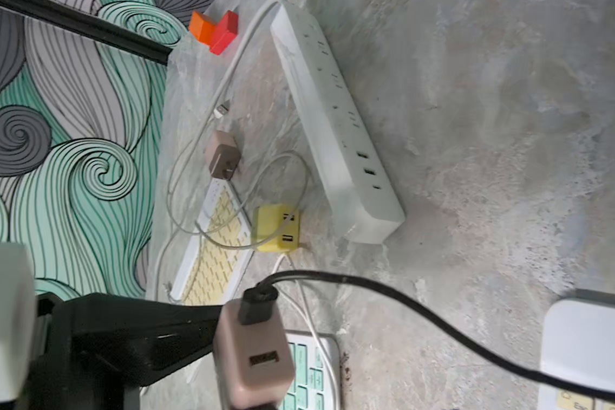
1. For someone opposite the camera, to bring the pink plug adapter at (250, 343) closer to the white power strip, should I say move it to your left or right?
Left
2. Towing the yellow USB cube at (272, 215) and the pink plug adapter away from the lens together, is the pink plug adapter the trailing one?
Yes
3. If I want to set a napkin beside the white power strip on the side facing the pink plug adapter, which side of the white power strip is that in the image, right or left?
Left
